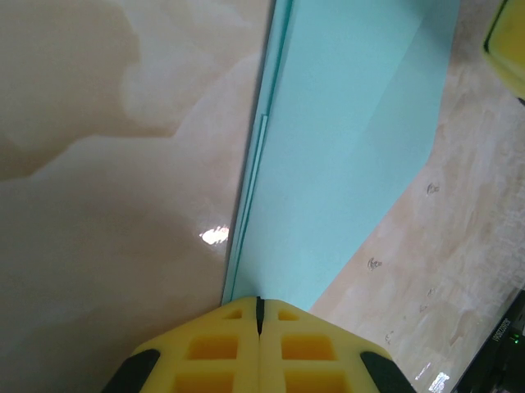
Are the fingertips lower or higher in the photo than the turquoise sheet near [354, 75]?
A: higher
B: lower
B
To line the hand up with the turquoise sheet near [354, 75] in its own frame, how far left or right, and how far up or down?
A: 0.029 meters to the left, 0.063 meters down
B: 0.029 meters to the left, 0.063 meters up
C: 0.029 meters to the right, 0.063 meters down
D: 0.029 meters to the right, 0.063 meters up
D
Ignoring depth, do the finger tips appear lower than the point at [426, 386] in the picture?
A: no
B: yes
A
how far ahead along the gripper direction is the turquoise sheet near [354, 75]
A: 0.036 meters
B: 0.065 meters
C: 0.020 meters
A
